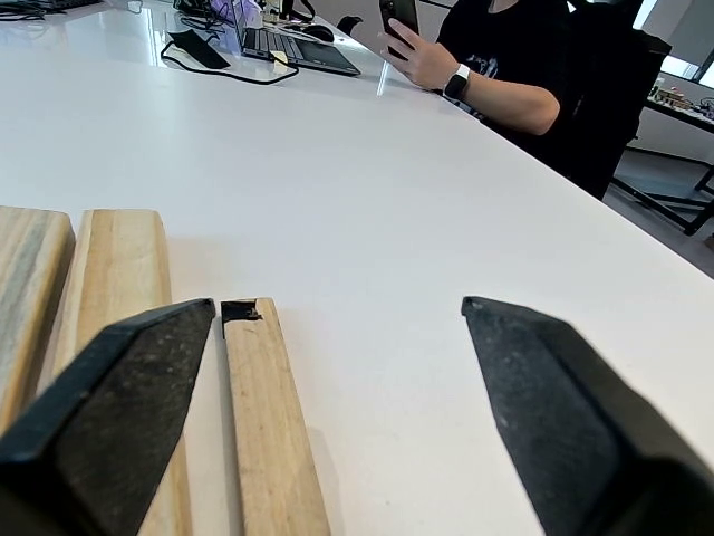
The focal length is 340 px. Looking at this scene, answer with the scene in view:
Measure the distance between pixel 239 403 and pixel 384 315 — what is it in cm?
9.8

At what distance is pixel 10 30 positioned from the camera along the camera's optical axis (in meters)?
0.474

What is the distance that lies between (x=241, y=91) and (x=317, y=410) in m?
0.464

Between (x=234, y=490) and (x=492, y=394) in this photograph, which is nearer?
(x=492, y=394)

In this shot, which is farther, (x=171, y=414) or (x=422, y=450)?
(x=422, y=450)

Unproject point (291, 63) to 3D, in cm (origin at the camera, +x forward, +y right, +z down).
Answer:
(67.2, -11.8, -44.2)

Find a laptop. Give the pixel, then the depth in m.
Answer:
(296,50), 0.765 m

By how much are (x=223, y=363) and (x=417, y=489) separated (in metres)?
0.095

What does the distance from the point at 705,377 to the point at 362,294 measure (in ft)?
0.758

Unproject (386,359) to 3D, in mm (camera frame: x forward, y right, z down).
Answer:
(172, 18, 37)

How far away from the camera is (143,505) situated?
66 mm

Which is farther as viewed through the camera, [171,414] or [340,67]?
[340,67]

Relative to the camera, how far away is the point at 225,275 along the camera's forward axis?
0.629 feet

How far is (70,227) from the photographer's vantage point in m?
0.165

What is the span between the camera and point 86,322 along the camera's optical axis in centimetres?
12.5

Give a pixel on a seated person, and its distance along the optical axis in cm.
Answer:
(503,79), 80.2 cm

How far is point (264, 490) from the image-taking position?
0.102 metres

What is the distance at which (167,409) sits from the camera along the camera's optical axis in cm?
7.6

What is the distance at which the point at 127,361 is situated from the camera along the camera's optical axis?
63 millimetres
